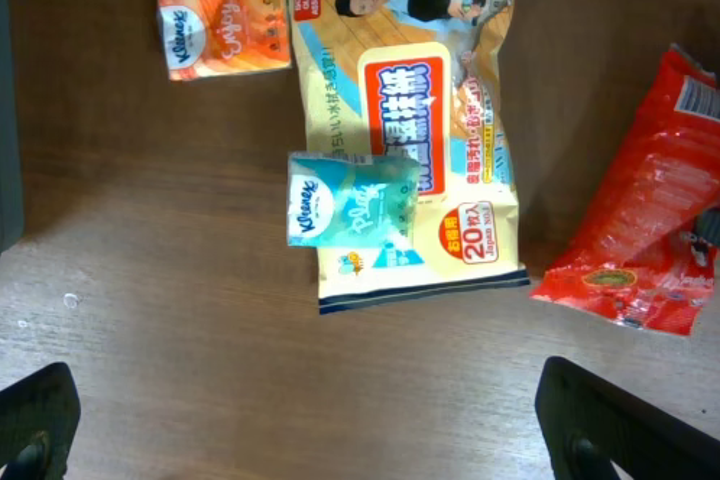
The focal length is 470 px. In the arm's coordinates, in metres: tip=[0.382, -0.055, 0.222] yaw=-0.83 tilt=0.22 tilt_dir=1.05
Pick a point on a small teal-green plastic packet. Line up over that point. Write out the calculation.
Small teal-green plastic packet: at (353, 191)
Where the gripper would land: (329, 205)
Error right in the image ≈ 0.013 m
Error up in the image ≈ 0.008 m
Image right, in the arm's axes = (cos(yaw), sin(yaw)) = (cos(-0.83), sin(-0.83)) = (0.675, -0.738)
Image up, in the arm's axes = (-sin(yaw), cos(yaw)) = (0.738, 0.675)
Move = error right * image right + error up * image up = 0.013 * (0.675, -0.738) + 0.008 * (0.738, 0.675) = (0.015, -0.004) m
New position = tip + move = (0.382, -0.055) + (0.015, -0.004) = (0.397, -0.059) m
Length of the move = sqrt(0.015^2 + (-0.004)^2) = 0.016 m
Lined up to begin with (within 0.02 m)? 0.016 < 0.02, so yes
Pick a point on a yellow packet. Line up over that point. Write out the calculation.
Yellow packet: at (401, 22)
Where the gripper would land: (329, 205)
Error right in the image ≈ 0.035 m
Error up in the image ≈ 0.098 m
Image right, in the arm's axes = (cos(yaw), sin(yaw)) = (cos(-0.83), sin(-0.83)) = (0.675, -0.738)
Image up, in the arm's axes = (-sin(yaw), cos(yaw)) = (0.738, 0.675)
Move = error right * image right + error up * image up = 0.035 * (0.675, -0.738) + 0.098 * (0.738, 0.675) = (0.096, 0.040) m
New position = tip + move = (0.382, -0.055) + (0.096, 0.040) = (0.478, -0.015) m
Length of the move = sqrt(0.096^2 + 0.040^2) = 0.104 m
Lined up to begin with (within 0.02 m)? 0.104 >= 0.02, so no
